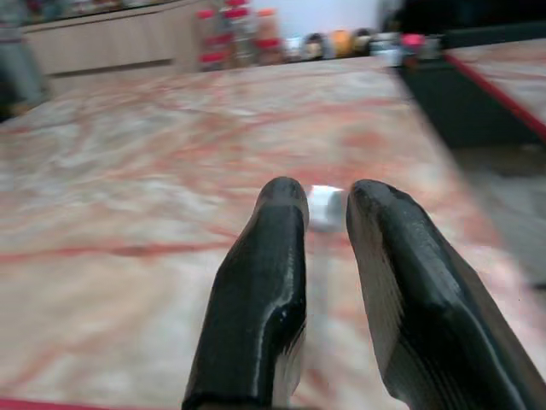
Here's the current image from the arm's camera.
**Question:** Estimate the camera's range to the table at (129, 171). Report lengths in millimeters.
**Answer:** 507

**Question:** Is the distance from the camera to the spot at pixel (141, 149) greater than the distance to the spot at pixel (87, 351)? (Y/N)
**Answer:** Y

**Question:** Tell me how far into the scene the spot at pixel (158, 97) sits, measured from the camera. Report lengths in millimeters.
**Answer:** 896

**Question:** Depth estimate for the spot at pixel (458, 190), please. Report lengths in millimeters.
**Answer:** 352

**Question:** Of the spot at pixel (339, 375) and the spot at pixel (119, 228), which has the smaller depth?
**Answer:** spot at pixel (339, 375)

**Question:** The spot at pixel (531, 55) — depth? Report lengths in millimeters.
**Answer:** 785

**Question:** Calculate the distance from the table at (129, 171) to the spot at pixel (141, 149). Report lengths in millimeters.
**Answer:** 80

